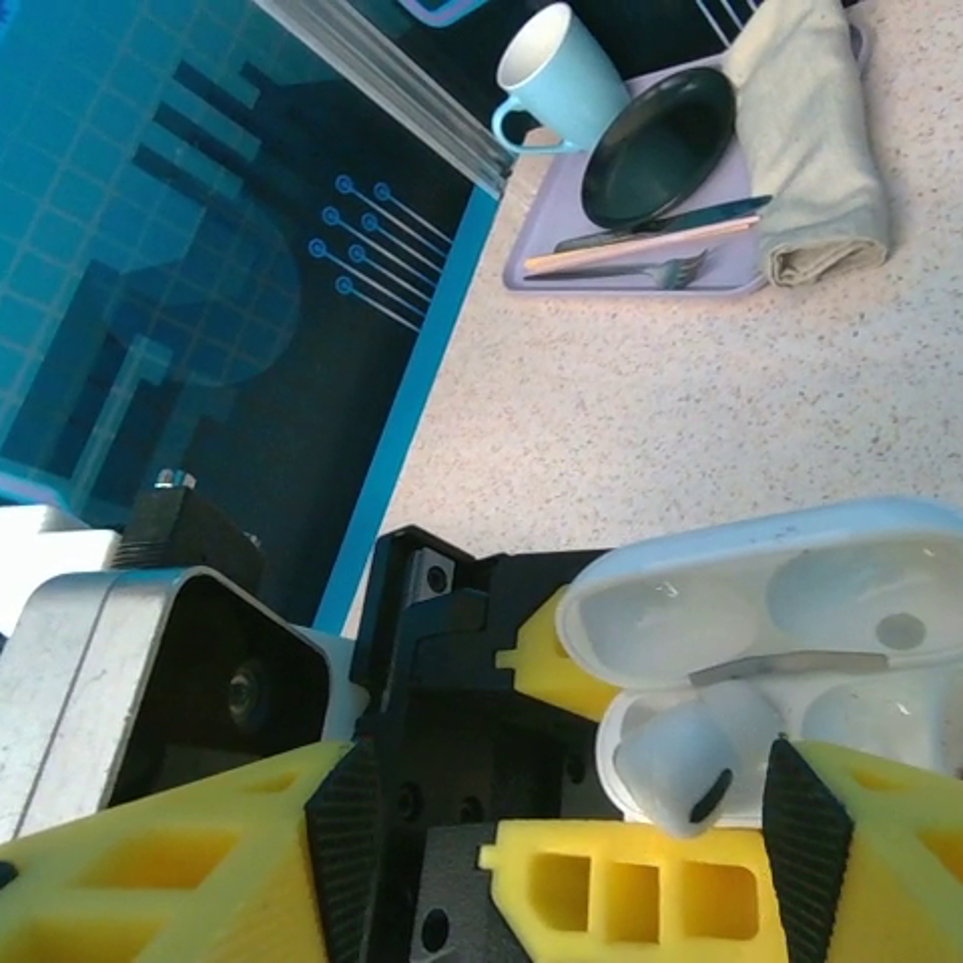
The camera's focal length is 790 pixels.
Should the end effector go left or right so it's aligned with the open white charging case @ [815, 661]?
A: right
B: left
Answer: A
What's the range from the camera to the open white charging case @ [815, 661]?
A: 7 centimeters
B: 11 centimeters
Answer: B
